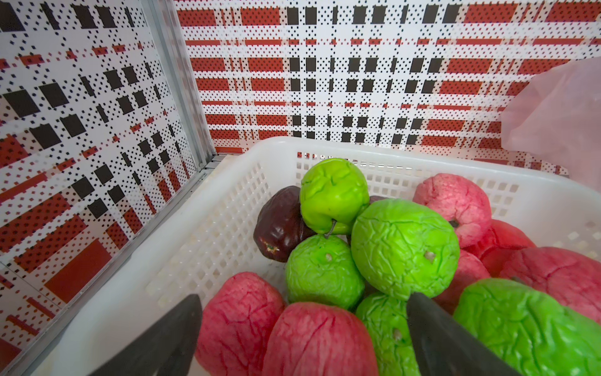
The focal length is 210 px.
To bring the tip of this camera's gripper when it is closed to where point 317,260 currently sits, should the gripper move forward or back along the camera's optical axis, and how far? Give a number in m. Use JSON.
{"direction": "forward", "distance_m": 0.085}

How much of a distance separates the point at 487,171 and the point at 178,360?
0.958 feet

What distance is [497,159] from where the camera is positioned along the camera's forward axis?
1.426 ft

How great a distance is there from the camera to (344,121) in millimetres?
441

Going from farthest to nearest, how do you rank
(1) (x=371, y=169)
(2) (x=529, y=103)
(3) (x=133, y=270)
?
(2) (x=529, y=103) → (1) (x=371, y=169) → (3) (x=133, y=270)

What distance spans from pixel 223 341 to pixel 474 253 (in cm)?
22.6

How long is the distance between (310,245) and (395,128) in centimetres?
34.2

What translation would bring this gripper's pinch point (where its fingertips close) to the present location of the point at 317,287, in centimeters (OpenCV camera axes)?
(1.3, 2.5, 7.3)

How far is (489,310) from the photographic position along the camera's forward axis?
0.118m

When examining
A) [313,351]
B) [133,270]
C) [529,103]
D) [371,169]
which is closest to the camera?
[313,351]

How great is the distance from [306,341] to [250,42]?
431 mm

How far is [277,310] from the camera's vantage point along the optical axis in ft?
0.535

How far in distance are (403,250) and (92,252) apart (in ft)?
1.272

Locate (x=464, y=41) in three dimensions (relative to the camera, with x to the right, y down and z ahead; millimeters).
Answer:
(264, -220, 342)

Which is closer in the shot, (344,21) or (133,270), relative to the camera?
(133,270)

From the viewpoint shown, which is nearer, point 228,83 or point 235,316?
point 235,316

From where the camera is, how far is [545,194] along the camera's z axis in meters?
0.210

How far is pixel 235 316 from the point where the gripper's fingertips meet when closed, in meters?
0.081

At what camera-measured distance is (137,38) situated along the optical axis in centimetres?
33.3

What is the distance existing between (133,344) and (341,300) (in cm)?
13.6

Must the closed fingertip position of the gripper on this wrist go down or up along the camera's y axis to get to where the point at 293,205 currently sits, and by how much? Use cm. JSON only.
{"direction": "up", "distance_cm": 3.0}

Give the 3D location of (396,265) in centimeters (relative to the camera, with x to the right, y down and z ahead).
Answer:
(6.1, 4.8, 13.5)

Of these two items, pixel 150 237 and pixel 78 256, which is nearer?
pixel 150 237

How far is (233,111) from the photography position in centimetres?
45.7

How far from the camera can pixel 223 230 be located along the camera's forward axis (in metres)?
0.212

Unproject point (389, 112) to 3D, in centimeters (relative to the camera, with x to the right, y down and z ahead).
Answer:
(17.4, -13.5, 41.9)

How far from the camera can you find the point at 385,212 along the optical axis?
5.93 inches
